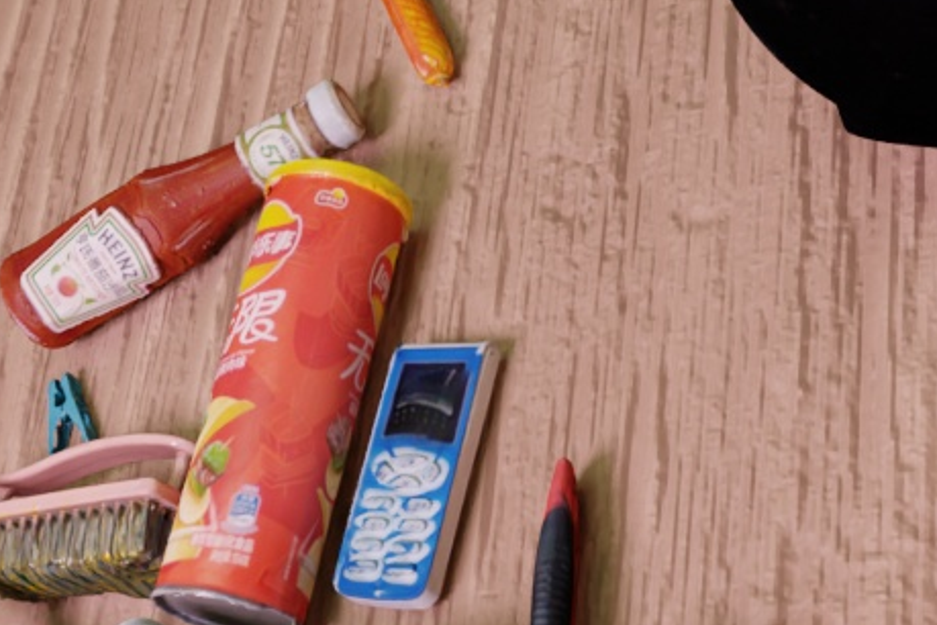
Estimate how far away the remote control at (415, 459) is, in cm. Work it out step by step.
Opposite edges: (447, 343), (381, 608)
True size across the line of sight ≈ 11.9 cm
Size in the image = sqrt((447 - 381)^2 + (608 - 343)^2) = 273 px
Focal length ≈ 1870 px
Depth = focal length * true size / size in the image = 1870 * 11.9 / 273 = 81.5 cm
